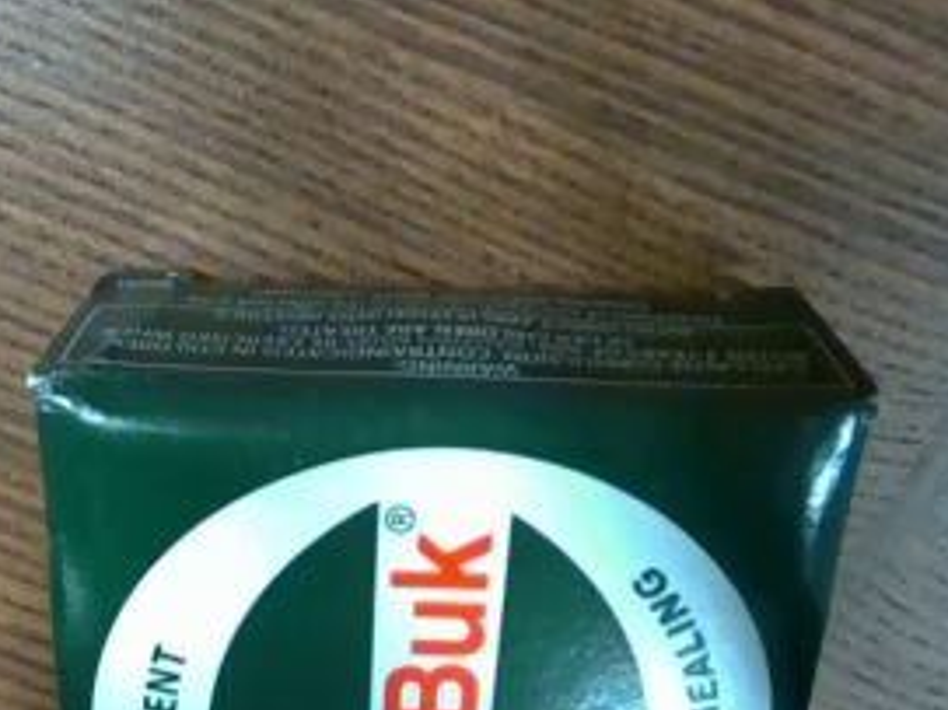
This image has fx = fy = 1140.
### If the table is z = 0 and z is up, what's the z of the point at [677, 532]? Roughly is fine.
0.03 meters

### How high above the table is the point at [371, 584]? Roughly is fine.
0.03 meters

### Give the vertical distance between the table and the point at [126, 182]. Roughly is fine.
0.00 meters

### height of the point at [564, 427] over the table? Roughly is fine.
0.03 meters

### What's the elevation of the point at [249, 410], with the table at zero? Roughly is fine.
0.03 meters

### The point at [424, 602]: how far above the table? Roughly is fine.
0.03 meters

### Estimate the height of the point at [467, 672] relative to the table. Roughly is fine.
0.03 meters

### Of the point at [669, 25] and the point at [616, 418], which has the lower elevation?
The point at [669, 25]

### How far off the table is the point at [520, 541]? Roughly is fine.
0.03 meters

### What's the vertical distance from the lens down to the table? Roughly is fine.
0.11 meters

